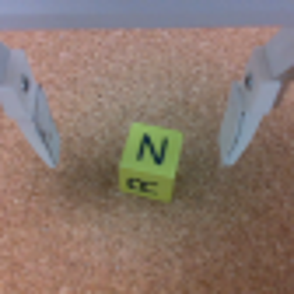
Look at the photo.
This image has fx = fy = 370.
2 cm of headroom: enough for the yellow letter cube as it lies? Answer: No
